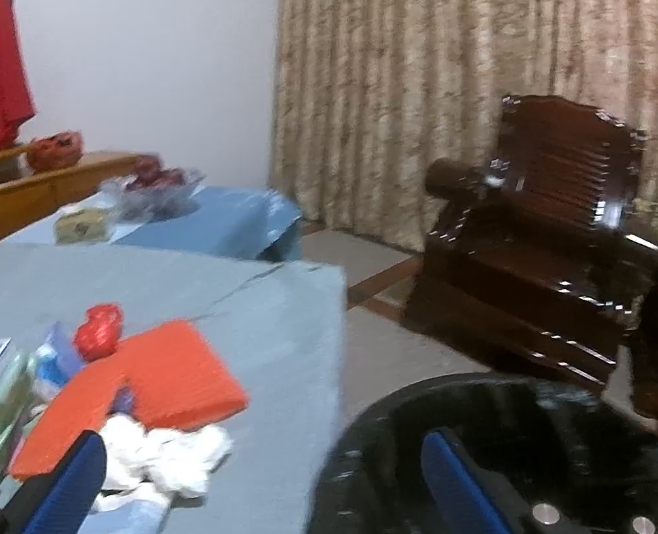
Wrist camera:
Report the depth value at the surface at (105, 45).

5 ft

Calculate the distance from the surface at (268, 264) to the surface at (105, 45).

6 ft

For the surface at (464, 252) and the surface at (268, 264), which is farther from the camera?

The surface at (464, 252)

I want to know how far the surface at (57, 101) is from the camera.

5 ft

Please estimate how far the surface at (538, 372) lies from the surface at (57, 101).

7 ft

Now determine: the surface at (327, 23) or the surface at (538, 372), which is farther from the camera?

The surface at (327, 23)

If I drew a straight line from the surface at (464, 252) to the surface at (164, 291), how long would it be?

3 ft

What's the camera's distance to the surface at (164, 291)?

2 ft

